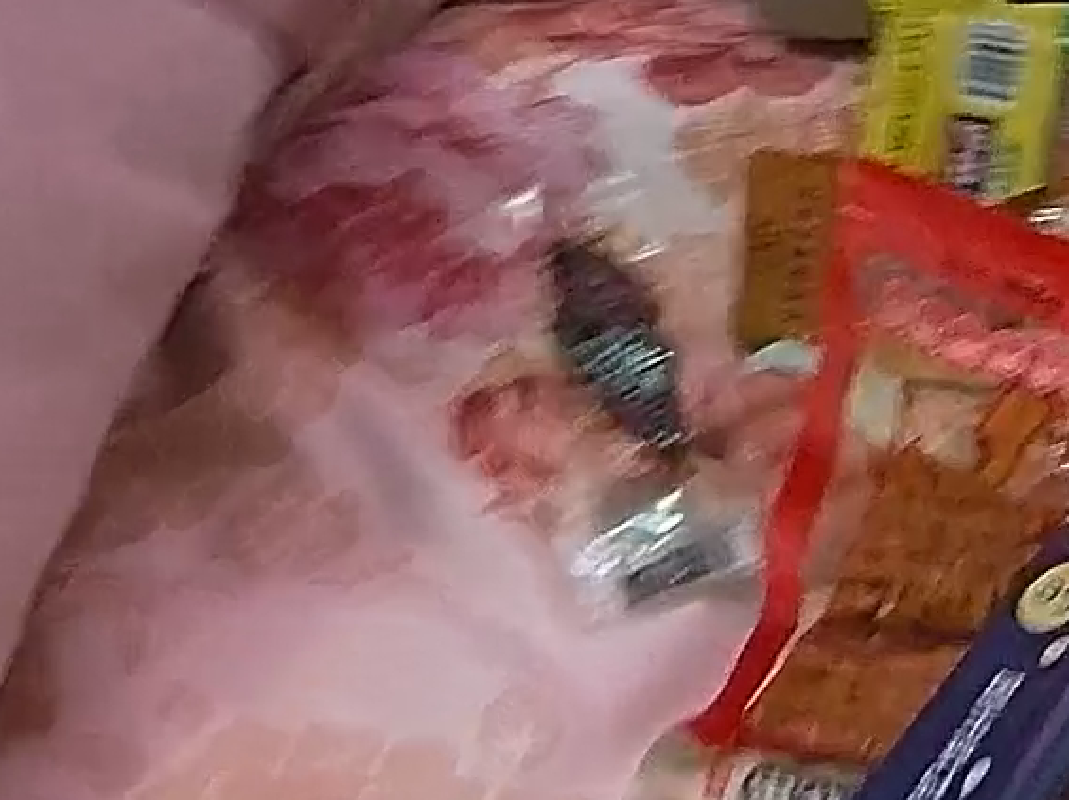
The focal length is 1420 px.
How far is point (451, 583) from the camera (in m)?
0.313
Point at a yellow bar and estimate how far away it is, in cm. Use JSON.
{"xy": [965, 84], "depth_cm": 35.4}
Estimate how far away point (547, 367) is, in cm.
36.1
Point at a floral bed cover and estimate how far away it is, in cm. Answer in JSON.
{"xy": [294, 719], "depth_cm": 26.4}
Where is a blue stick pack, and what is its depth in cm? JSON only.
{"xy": [986, 789], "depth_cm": 21.8}
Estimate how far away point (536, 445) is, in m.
0.346
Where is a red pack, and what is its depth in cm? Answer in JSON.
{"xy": [939, 456], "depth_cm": 27.5}
